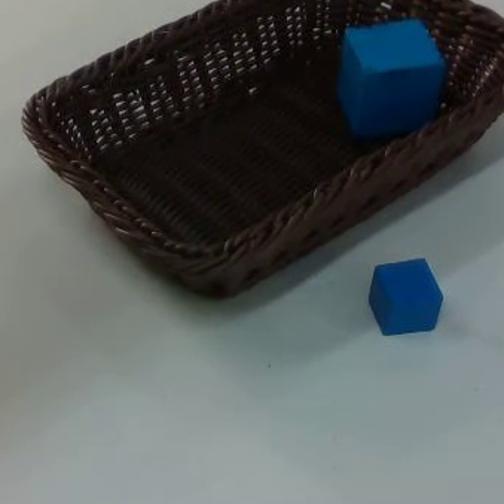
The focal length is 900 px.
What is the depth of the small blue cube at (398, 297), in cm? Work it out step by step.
True size ≈ 4.1 cm
Edges: (369, 301), (441, 292)
Size in the image = sqrt((441 - 369)^2 + (301 - 292)^2) = 73 px
Distance from the camera = focal length * true size / size in the image = 900 * 4.1 / 73 = 50.5 cm
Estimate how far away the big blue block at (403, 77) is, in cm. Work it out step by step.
True size ≈ 6.9 cm
Edges: (338, 87), (444, 72)
Size in the image = sqrt((444 - 338)^2 + (87 - 72)^2) = 107 px
Distance from the camera = focal length * true size / size in the image = 900 * 6.9 / 107 = 58.0 cm
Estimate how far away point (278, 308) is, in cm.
53.1
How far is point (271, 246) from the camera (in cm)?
49.0
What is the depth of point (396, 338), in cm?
51.1
